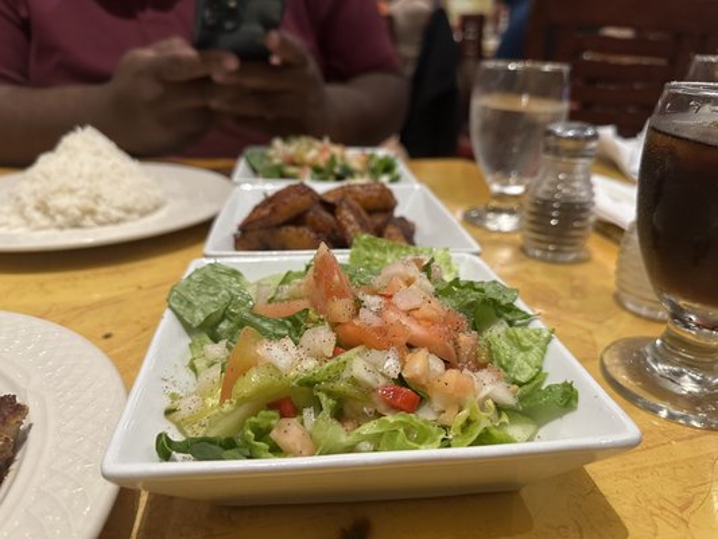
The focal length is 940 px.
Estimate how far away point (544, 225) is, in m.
0.68
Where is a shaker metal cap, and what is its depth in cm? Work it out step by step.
Location: (570, 139)
Opposite edges: (544, 139), (597, 140)
Size in the image = √((597 − 544)² + (140 − 139)²) = 53 px
Actual size ≈ 3.8 cm
Distance from the camera = focal length × actual size ÷ size in the image = 940 × 3.8 ÷ 53 = 67.4 cm
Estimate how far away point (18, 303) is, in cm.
59.4
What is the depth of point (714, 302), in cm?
49.2
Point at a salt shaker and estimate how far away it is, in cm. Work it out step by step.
Location: (562, 196)
Opposite edges: (551, 260), (574, 121)
Size in the image = √((574 − 551)² + (260 − 121)²) = 141 px
Actual size ≈ 10.3 cm
Distance from the camera = focal length × actual size ÷ size in the image = 940 × 10.3 ÷ 141 = 68.7 cm
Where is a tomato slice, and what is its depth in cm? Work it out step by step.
Location: (330, 289)
Opposite edges: (319, 245), (341, 321)
Size in the image = √((341 − 319)² + (321 − 245)²) = 79 px
Actual size ≈ 4.2 cm
Distance from the camera = focal length × actual size ÷ size in the image = 940 × 4.2 ÷ 79 = 50.0 cm
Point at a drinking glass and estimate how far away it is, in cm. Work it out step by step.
Location: (512, 131)
Opposite edges: (491, 229), (528, 61)
Size in the image = √((528 − 491)² + (229 − 61)²) = 172 px
Actual size ≈ 14.1 cm
Distance from the camera = focal length × actual size ÷ size in the image = 940 × 14.1 ÷ 172 = 77.1 cm
